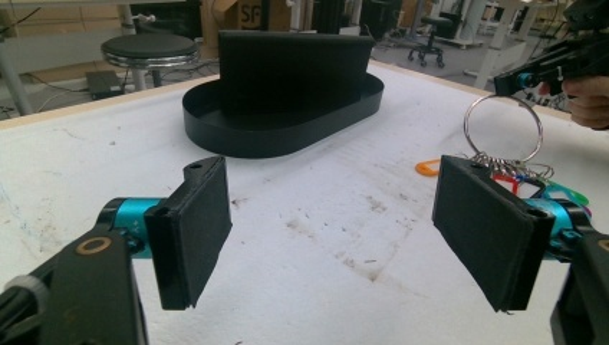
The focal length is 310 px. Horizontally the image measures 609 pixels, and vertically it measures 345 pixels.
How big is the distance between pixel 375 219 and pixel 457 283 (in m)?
0.071

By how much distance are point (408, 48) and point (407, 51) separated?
0.128 feet

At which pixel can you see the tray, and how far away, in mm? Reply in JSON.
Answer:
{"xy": [280, 135], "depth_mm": 298}

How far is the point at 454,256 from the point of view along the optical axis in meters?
0.217

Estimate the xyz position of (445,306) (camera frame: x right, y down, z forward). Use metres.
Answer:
(0.084, 0.080, 0.183)

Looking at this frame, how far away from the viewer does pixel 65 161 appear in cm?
27.2

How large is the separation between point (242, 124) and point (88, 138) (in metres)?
0.155

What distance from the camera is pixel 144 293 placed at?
17.3 centimetres

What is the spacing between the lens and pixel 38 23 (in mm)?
1390

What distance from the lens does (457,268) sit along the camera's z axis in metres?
0.209

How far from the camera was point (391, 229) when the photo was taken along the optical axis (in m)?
0.236

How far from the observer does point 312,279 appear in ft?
0.627

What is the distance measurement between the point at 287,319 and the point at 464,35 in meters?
4.651

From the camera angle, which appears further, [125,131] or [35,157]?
[125,131]

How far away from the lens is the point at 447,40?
12.840ft

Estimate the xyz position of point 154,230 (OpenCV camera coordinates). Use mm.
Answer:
(-33, 13, 68)

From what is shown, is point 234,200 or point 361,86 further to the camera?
point 361,86

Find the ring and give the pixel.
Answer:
(503, 130)

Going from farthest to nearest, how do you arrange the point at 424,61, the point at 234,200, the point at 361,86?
the point at 424,61, the point at 361,86, the point at 234,200
